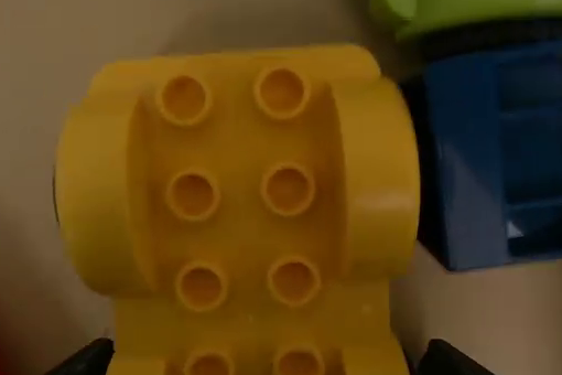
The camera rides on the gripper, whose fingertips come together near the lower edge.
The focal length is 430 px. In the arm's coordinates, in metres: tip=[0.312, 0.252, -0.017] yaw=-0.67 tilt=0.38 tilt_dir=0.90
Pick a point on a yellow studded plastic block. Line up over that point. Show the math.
Yellow studded plastic block: pixel (238, 188)
Spot straight below the gripper: (268, 364)
Error right in the picture ≈ -0.005 m
Error up in the picture ≈ 0.039 m
Picture right, in the arm's axes = (cos(yaw), sin(yaw)) = (cos(-0.67), sin(-0.67)) = (0.784, -0.621)
Picture up, in the arm's axes = (-sin(yaw), cos(yaw)) = (0.621, 0.784)
Move = error right × picture right + error up × picture up = -0.005 × (0.784, -0.621) + 0.039 × (0.621, 0.784) = (0.020, 0.034) m
Target = tip + move = (0.312, 0.252) + (0.020, 0.034) = (0.332, 0.286) m
Length of the move = √(0.020² + 0.034²) = 0.039 m
Lined up already (within 0.02 m)? 0.039 ≥ 0.02, so no
